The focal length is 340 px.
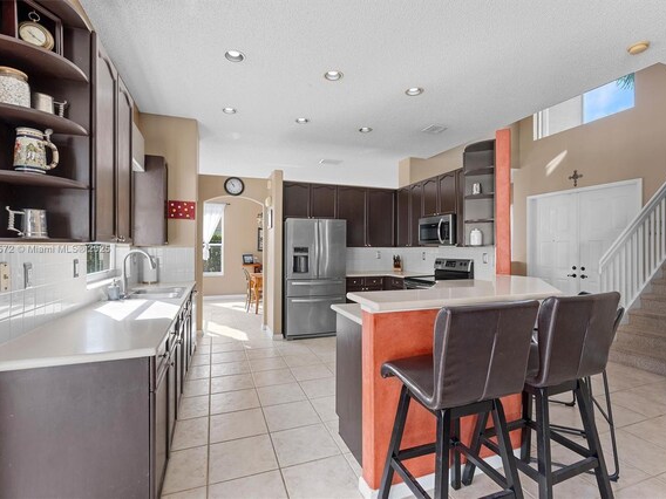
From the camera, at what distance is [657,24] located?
93.4 inches

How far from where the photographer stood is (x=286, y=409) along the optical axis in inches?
109

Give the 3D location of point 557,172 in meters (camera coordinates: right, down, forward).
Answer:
(3.55, -1.21, 5.40)

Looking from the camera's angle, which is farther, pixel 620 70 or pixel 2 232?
pixel 620 70

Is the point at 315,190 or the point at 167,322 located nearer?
the point at 167,322

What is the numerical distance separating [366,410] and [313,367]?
2047 millimetres

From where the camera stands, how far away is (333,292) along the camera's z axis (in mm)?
5070

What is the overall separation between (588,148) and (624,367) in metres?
3.10

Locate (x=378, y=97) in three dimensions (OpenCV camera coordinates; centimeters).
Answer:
(47, -158, 358)

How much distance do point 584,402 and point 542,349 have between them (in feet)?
1.62

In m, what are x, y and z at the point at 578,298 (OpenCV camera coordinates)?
(1.08, 0.22, 1.51)

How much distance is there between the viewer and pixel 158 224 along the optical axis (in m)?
3.80

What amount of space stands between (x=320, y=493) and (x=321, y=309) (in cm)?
322

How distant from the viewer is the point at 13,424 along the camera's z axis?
1368 mm

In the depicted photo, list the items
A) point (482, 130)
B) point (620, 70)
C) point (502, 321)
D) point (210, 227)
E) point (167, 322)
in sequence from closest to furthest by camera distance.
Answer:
point (502, 321) < point (167, 322) < point (620, 70) < point (482, 130) < point (210, 227)

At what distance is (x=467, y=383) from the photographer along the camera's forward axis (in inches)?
52.9

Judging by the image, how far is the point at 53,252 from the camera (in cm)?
206

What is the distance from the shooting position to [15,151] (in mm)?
1399

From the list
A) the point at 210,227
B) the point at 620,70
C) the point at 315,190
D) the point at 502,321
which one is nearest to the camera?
the point at 502,321

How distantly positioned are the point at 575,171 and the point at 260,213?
6.59 meters

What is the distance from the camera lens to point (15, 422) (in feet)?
4.50

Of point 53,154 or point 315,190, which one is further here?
point 315,190

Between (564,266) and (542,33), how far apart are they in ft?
12.9
